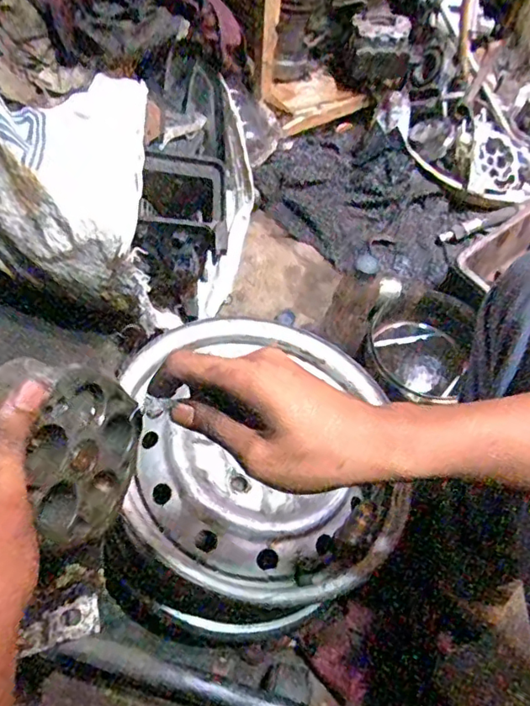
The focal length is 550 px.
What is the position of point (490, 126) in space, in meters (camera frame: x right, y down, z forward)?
(0.415, -0.418, 1.021)

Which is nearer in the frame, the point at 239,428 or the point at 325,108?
the point at 239,428

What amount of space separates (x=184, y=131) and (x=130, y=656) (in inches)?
27.55

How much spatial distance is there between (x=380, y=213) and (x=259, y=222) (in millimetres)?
221

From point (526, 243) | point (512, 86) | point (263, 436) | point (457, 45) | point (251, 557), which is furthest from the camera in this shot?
point (512, 86)

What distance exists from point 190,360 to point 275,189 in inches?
30.51

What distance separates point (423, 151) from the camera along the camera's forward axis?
1076 mm

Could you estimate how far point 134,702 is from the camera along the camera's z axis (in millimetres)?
643

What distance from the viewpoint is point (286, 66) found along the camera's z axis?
3.596 ft

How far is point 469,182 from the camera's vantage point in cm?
102.8

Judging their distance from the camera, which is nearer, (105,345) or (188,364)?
(188,364)

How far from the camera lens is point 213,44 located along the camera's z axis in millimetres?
785

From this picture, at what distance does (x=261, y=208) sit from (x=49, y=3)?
1.467 feet

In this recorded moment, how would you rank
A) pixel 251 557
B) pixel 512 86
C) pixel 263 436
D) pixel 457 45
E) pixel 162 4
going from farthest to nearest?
pixel 512 86 → pixel 457 45 → pixel 162 4 → pixel 251 557 → pixel 263 436

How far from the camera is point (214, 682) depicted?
0.597m

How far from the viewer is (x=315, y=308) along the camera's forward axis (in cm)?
91.6

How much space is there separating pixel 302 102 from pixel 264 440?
3.227ft

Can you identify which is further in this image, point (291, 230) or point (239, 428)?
point (291, 230)

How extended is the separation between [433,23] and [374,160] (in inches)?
10.91

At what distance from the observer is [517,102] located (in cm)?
118.1

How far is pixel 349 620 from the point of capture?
0.660 m

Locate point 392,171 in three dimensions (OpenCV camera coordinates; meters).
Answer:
(0.237, -0.338, 1.029)

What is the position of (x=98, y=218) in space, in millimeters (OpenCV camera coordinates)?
(-211, -170, 702)
